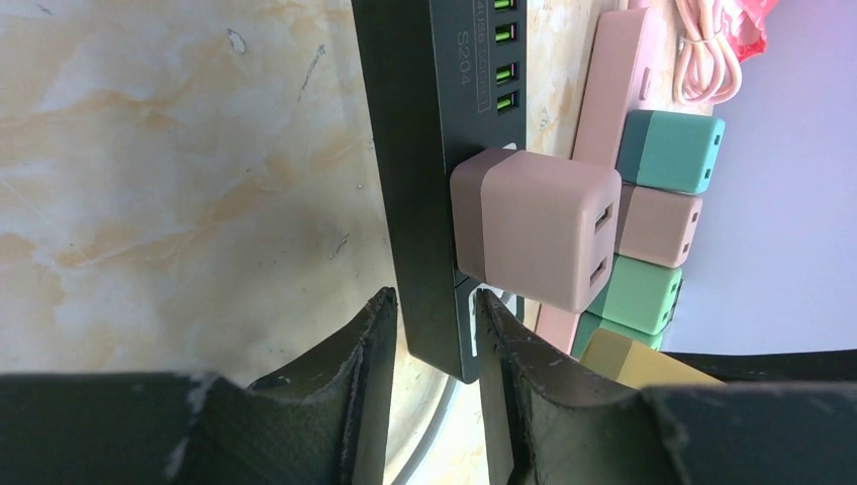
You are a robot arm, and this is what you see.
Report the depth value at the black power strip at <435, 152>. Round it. About 13 centimetres.
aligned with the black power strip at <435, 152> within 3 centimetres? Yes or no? no
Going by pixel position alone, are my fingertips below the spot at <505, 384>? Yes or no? No.
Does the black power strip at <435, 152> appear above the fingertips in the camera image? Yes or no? Yes.
